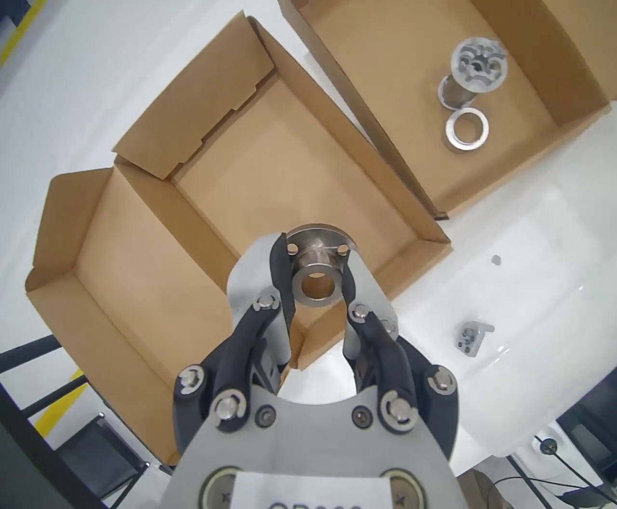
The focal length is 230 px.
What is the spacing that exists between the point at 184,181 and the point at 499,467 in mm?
1354

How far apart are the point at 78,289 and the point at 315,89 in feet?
1.430

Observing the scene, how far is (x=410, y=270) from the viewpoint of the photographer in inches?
9.15

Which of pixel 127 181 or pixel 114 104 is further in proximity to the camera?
pixel 114 104

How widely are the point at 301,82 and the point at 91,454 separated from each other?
175.5 centimetres

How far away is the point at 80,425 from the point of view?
3.790 ft

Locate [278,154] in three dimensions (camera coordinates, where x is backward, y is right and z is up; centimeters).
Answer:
(-28.7, -3.0, 12.9)

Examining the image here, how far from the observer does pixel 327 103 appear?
241 millimetres

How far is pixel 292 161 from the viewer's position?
28.7 cm

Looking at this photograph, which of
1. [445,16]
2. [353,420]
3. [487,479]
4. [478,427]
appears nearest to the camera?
[353,420]

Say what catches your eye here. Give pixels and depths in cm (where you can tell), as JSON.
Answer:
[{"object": "slotted metal hub", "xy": [476, 60], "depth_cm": 21.1}, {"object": "plain metal ring", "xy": [451, 130]}, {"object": "flanged metal bushing", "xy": [318, 235], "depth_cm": 13.6}]

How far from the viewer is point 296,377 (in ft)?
1.102

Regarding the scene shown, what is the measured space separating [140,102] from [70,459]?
69.19 inches

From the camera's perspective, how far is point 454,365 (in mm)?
298

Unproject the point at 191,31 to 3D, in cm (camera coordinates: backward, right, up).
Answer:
(-33.0, -17.3, 34.8)

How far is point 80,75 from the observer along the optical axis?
382 mm

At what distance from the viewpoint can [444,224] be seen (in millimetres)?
281

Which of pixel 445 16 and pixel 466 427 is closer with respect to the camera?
pixel 445 16
